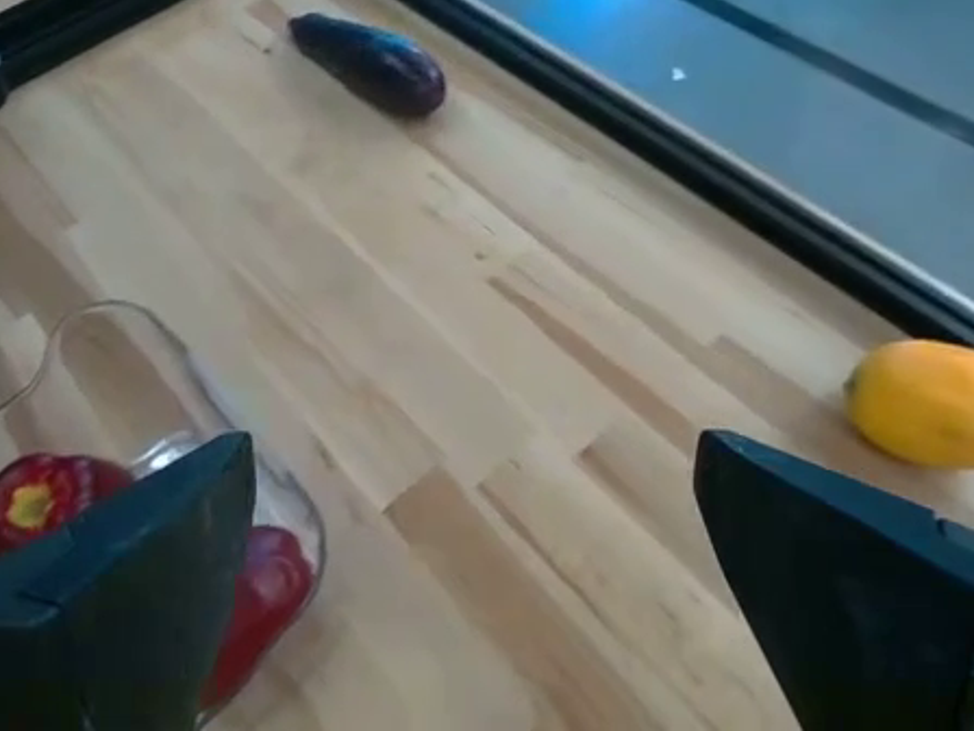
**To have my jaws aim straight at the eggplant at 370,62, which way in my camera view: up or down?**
up

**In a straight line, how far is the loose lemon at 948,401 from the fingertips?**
29.8 centimeters

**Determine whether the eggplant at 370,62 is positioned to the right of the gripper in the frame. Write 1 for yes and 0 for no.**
0

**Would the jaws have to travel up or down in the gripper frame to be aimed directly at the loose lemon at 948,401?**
down

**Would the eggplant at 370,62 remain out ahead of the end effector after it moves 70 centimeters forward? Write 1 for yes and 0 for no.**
0

